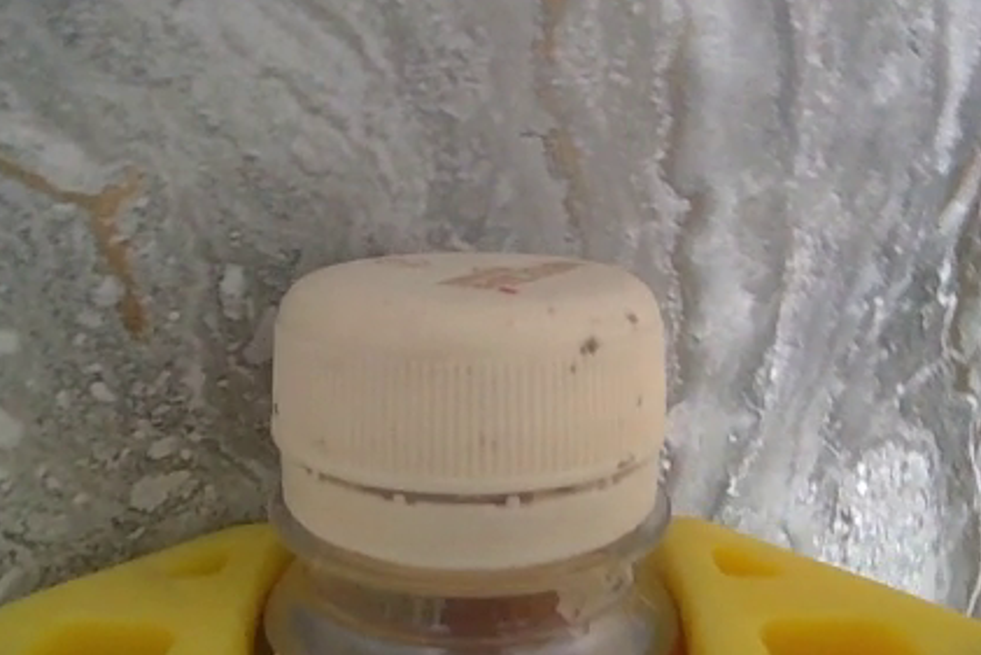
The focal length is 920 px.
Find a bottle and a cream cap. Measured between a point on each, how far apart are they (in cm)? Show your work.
Bottle: pixel (474, 628), depth: about 6.6 cm
Cream cap: pixel (469, 399), depth: about 6.5 cm
Gap across the image: about 1.7 cm
Depth gap = 6.6 - 6.5 = 0.1 cm
Distance = sqrt(gap across the image^2 + depth gap^2) = sqrt(1.7^2 + 0.1^2) = 1.7 cm
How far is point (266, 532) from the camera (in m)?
0.085
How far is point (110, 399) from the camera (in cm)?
8.0
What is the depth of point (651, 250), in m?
0.109
